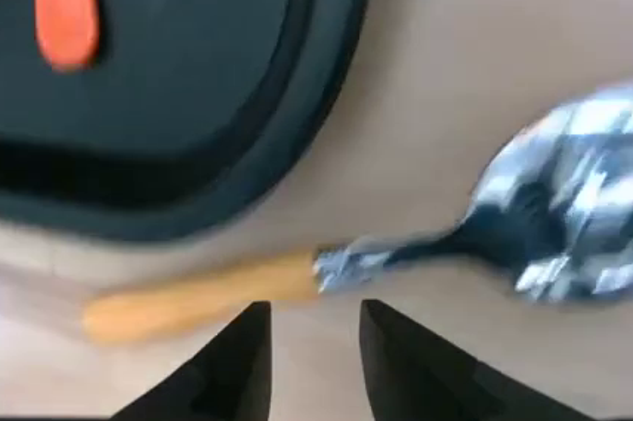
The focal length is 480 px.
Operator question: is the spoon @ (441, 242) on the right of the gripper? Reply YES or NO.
YES.
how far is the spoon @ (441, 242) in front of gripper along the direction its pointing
The spoon @ (441, 242): 8 millimeters.
